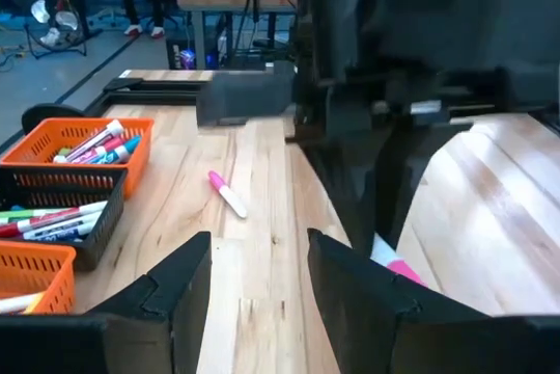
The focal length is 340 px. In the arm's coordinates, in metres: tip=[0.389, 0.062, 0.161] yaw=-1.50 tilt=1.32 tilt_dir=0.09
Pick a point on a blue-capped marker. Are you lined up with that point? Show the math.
Blue-capped marker: pixel (117, 156)
Spot straight below the gripper: below the picture
Gap right in the picture ≈ -0.163 m
Gap up in the picture ≈ 0.288 m
Picture right, in the arm's axes = (cos(yaw), sin(yaw)) = (cos(-1.50), sin(-1.50)) = (0.071, -0.997)
Picture up, in the arm's axes = (-sin(yaw), cos(yaw)) = (0.997, 0.071)
Move = gap right × picture right + gap up × picture up = -0.163 × (0.071, -0.997) + 0.288 × (0.997, 0.071) = (0.276, 0.183) m
Goal = tip + move = (0.389, 0.062) + (0.276, 0.183) = (0.665, 0.245) m
Distance to move = √(0.276² + 0.183²) = 0.331 m
Lined up (within 0.02 m)? 0.331 ≥ 0.02, so no
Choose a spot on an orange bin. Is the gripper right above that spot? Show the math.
Orange bin: pixel (59, 133)
Spot straight below the gripper: below the picture
Gap right in the picture ≈ -0.257 m
Gap up in the picture ≈ 0.340 m
Picture right, in the arm's axes = (cos(yaw), sin(yaw)) = (cos(-1.50), sin(-1.50)) = (0.071, -0.997)
Picture up, in the arm's axes = (-sin(yaw), cos(yaw)) = (0.997, 0.071)
Move = gap right × picture right + gap up × picture up = -0.257 × (0.071, -0.997) + 0.340 × (0.997, 0.071) = (0.321, 0.280) m
Goal = tip + move = (0.389, 0.062) + (0.321, 0.280) = (0.710, 0.342) m
Distance to move = √(0.321² + 0.280²) = 0.426 m
Lined up (within 0.02 m)? 0.426 ≥ 0.02, so no
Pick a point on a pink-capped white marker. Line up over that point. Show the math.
Pink-capped white marker: pixel (219, 183)
Spot straight below the gripper: below the picture
Gap right in the picture ≈ -0.039 m
Gap up in the picture ≈ 0.261 m
Picture right, in the arm's axes = (cos(yaw), sin(yaw)) = (cos(-1.50), sin(-1.50)) = (0.071, -0.997)
Picture up, in the arm's axes = (-sin(yaw), cos(yaw)) = (0.997, 0.071)
Move = gap right × picture right + gap up × picture up = -0.039 × (0.071, -0.997) + 0.261 × (0.997, 0.071) = (0.257, 0.057) m
Goal = tip + move = (0.389, 0.062) + (0.257, 0.057) = (0.646, 0.119) m
Distance to move = √(0.257² + 0.057²) = 0.263 m
Lined up already (within 0.02 m)? 0.263 ≥ 0.02, so no
